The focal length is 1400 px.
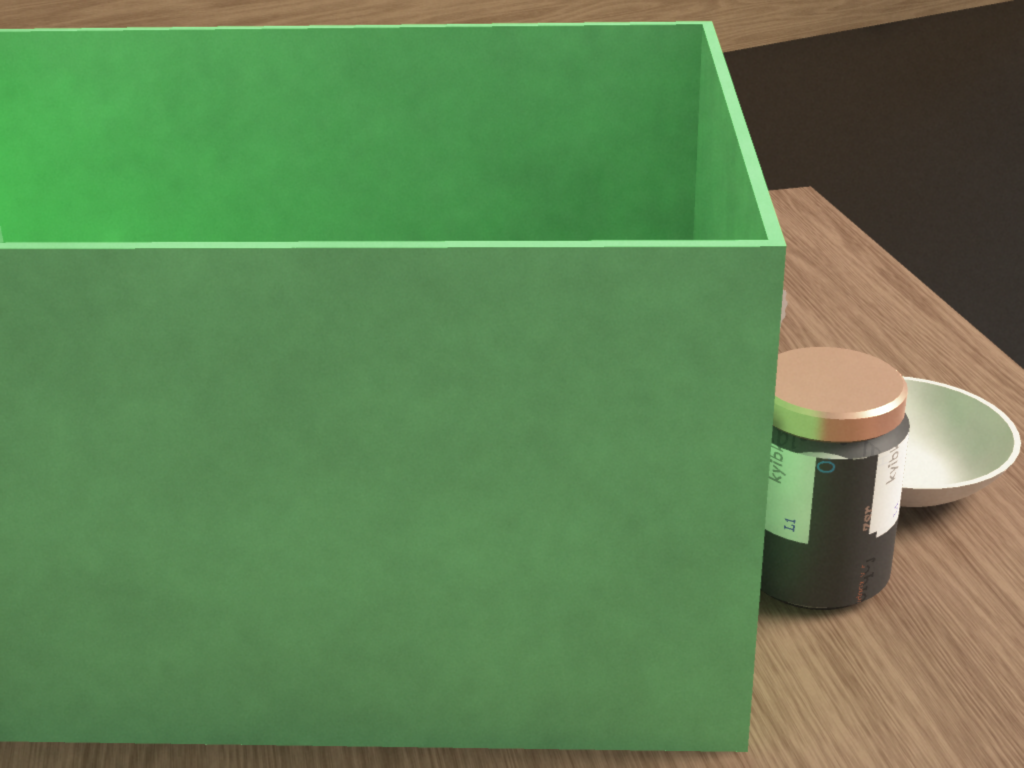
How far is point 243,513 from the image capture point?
522mm

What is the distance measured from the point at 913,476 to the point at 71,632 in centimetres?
43.0

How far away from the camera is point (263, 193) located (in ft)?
2.55

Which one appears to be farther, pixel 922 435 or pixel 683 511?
pixel 922 435

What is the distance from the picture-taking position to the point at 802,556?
0.63m

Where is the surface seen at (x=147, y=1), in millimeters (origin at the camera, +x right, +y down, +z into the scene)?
(-967, -1015, 3726)

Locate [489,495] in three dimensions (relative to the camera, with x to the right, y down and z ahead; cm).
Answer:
(-0.8, 4.1, 51.4)

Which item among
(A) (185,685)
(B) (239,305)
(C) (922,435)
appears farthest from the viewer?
(C) (922,435)

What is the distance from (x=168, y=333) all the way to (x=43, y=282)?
45 mm

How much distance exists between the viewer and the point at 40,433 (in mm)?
509

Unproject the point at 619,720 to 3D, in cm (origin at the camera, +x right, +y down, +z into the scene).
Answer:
(4.3, 13.5, 56.2)

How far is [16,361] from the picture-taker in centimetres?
49.6

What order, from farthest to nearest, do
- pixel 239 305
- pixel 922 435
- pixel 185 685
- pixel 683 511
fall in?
pixel 922 435, pixel 185 685, pixel 683 511, pixel 239 305

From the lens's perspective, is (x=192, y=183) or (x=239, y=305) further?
(x=192, y=183)

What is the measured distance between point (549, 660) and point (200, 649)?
13.8 cm

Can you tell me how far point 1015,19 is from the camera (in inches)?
197.28

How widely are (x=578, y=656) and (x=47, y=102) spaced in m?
0.43

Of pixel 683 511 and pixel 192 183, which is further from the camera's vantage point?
pixel 192 183

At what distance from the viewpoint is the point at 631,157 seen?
2.485 feet

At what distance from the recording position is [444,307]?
478 mm

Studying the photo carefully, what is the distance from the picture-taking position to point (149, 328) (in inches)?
19.17

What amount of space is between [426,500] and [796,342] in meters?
0.43

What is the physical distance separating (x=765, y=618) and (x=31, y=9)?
3.41 meters
